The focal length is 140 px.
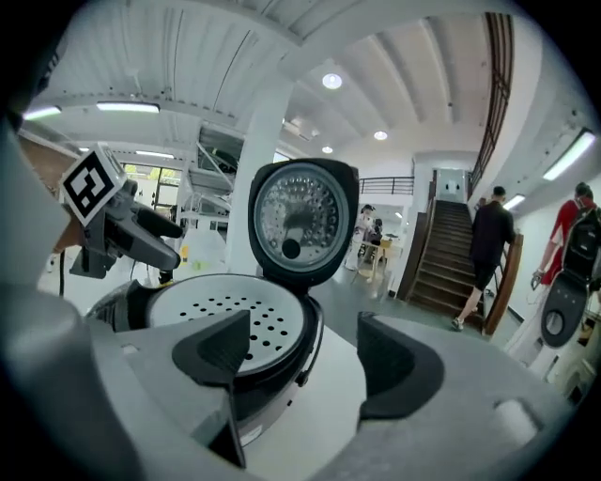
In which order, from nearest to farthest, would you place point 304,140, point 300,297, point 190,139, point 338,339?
1. point 300,297
2. point 338,339
3. point 190,139
4. point 304,140

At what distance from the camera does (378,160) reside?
5067mm

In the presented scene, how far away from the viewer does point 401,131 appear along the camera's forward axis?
4.03 metres

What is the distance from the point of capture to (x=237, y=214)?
42.78 inches

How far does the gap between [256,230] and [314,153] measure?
759.4cm

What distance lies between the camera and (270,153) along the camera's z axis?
111.7 cm

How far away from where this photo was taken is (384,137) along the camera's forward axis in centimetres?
424.8

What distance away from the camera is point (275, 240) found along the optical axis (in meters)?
0.33

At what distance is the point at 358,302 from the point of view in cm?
171.3

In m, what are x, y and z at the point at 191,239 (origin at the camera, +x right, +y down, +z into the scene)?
(-1.595, -0.030, 1.707)

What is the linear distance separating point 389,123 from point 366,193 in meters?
3.03

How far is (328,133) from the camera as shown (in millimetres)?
5217

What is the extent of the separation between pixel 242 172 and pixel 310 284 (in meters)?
1.13

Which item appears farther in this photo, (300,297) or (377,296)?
(377,296)

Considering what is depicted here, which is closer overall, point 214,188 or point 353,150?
point 214,188

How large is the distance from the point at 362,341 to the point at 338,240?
7.63 inches

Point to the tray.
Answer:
[217,309]

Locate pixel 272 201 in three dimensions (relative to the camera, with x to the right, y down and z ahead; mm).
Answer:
(-70, -92, 316)
